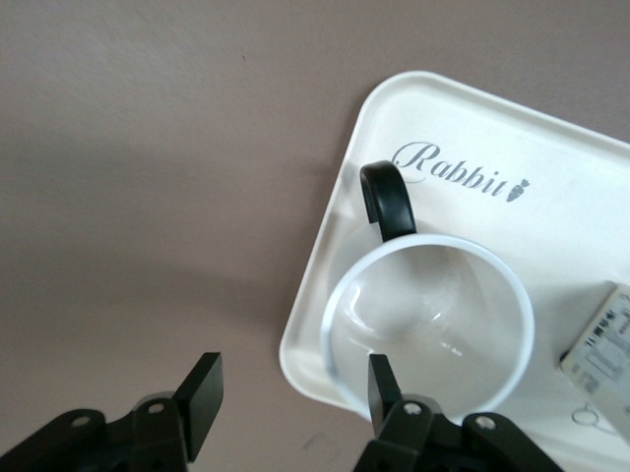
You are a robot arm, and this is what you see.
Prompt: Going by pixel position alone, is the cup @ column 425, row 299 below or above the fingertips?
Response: Above.

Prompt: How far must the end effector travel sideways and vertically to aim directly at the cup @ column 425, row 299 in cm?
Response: Right: 8.2 cm, up: 1.4 cm.

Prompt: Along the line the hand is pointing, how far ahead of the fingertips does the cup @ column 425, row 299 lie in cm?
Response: 9.3 cm.

